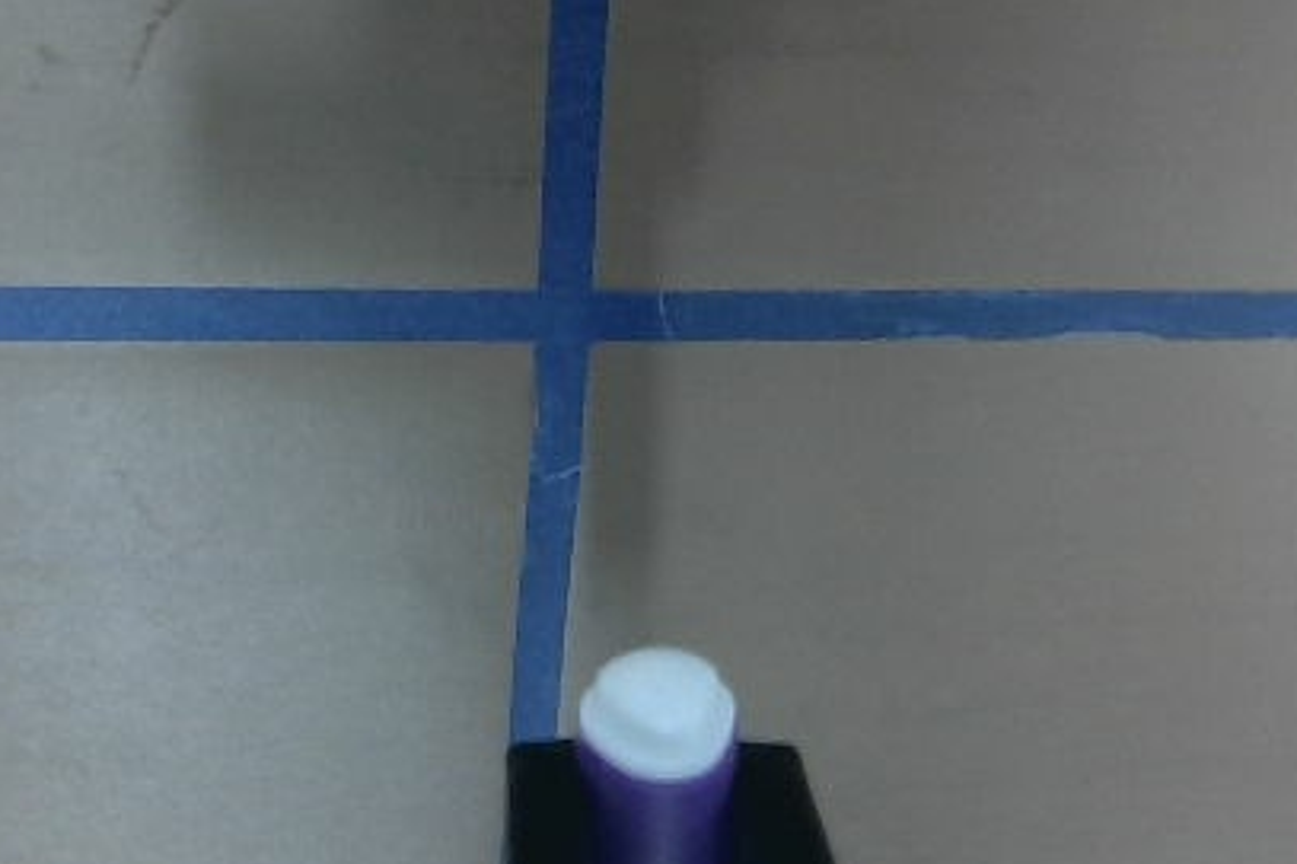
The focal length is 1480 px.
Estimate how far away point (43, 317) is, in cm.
25.5
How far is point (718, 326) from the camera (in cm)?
27.6
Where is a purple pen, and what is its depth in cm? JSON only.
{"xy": [661, 706], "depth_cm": 14.4}
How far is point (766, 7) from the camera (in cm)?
25.7
